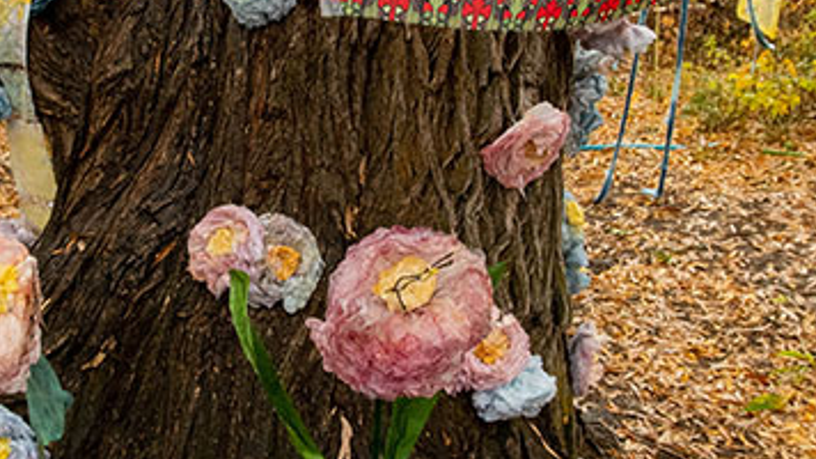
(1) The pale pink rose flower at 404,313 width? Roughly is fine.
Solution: ~21 centimetres
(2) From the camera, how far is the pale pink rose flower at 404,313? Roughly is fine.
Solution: ~135 centimetres
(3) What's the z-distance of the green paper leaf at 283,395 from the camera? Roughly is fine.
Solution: ~144 centimetres
